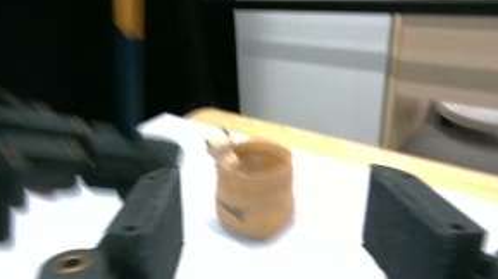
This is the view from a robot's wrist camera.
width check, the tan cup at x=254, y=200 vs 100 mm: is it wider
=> No
